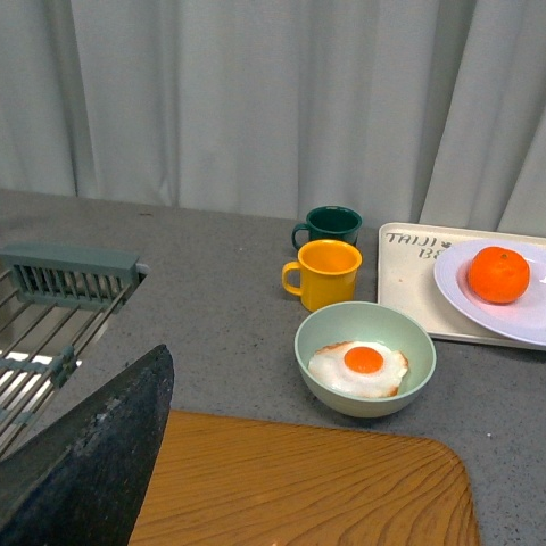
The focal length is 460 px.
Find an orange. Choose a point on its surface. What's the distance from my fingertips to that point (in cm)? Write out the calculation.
Where the fingertips would meet: pixel (362, 362), depth ≈ 10.2 cm
Orange: pixel (497, 275), depth ≈ 55.3 cm
Forward = object depth - fingertip depth = 55.3 - 10.2 = 45.1 cm
Right of the fingertips ≈ 21.1 cm
Down from the fingertips ≈ -2.3 cm
Total distance = sqrt(forward^2 + right^2 + down^2) = sqrt(45.1^2 + 21.1^2 + (-2.3)^2) = 49.8 cm
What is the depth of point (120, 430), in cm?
7.6
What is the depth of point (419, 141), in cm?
67.2
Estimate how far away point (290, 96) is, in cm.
65.9
